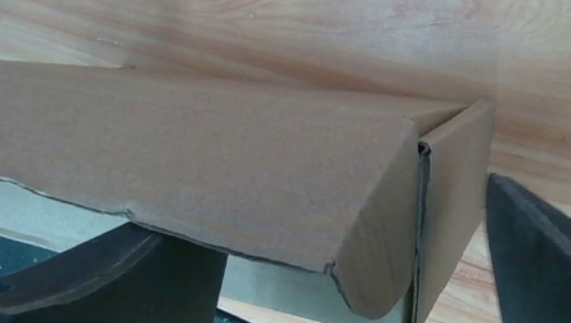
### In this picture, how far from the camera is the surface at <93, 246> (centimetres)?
10.2 centimetres or so.

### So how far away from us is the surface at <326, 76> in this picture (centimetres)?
Around 23.0 centimetres.

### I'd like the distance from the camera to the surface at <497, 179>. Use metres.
Approximately 0.134 metres.

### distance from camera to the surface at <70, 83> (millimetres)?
Around 175 millimetres.

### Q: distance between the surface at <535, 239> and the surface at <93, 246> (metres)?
That's roughly 0.081 metres.

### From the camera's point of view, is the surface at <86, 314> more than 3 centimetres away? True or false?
true

